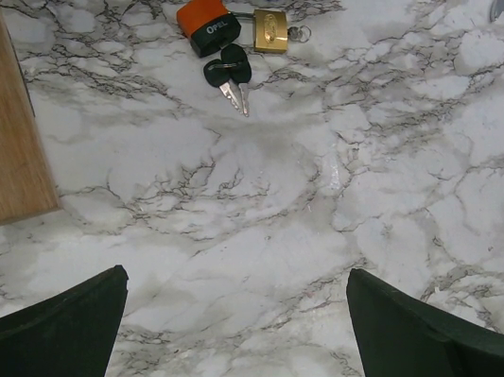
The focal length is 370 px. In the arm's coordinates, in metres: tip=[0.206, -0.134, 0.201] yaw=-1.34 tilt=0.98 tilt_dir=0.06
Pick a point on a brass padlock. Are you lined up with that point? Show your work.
Brass padlock: pixel (269, 30)
Spot straight below the gripper: (194, 269)
Error right in the picture ≈ 0.067 m
Error up in the picture ≈ 0.225 m
Picture right, in the arm's axes = (cos(yaw), sin(yaw)) = (cos(-1.34), sin(-1.34)) = (0.229, -0.973)
Picture up, in the arm's axes = (-sin(yaw), cos(yaw)) = (0.973, 0.229)
Move = error right × picture right + error up × picture up = 0.067 × (0.229, -0.973) + 0.225 × (0.973, 0.229) = (0.234, -0.014) m
Target = tip + move = (0.206, -0.134) + (0.234, -0.014) = (0.440, -0.148) m
Length of the move = √(0.234² + (-0.014)²) = 0.234 m
Lined up (within 0.02 m)? 0.234 ≥ 0.02, so no
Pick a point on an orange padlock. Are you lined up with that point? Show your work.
Orange padlock: pixel (209, 24)
Spot straight below the gripper: (194, 269)
Error right in the picture ≈ 0.009 m
Error up in the picture ≈ 0.216 m
Picture right, in the arm's axes = (cos(yaw), sin(yaw)) = (cos(-1.34), sin(-1.34)) = (0.229, -0.973)
Picture up, in the arm's axes = (-sin(yaw), cos(yaw)) = (0.973, 0.229)
Move = error right × picture right + error up × picture up = 0.009 × (0.229, -0.973) + 0.216 × (0.973, 0.229) = (0.212, 0.041) m
Target = tip + move = (0.206, -0.134) + (0.212, 0.041) = (0.418, -0.093) m
Length of the move = √(0.212² + 0.041²) = 0.216 m
Lined up (within 0.02 m)? 0.216 ≥ 0.02, so no
